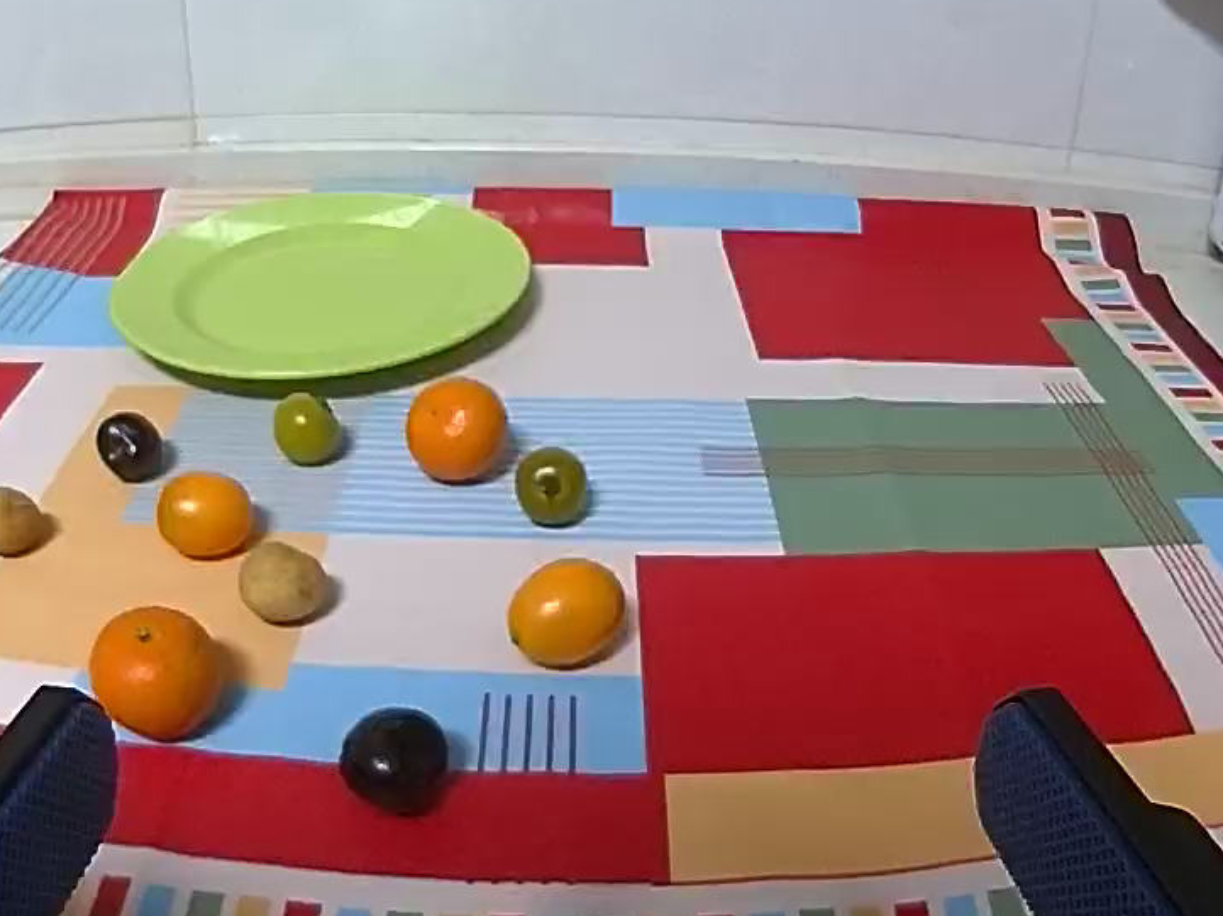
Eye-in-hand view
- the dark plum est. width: 3.0 centimeters
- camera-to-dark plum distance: 26.2 centimeters
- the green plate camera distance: 54.4 centimeters
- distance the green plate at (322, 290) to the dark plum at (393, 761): 32.9 centimeters
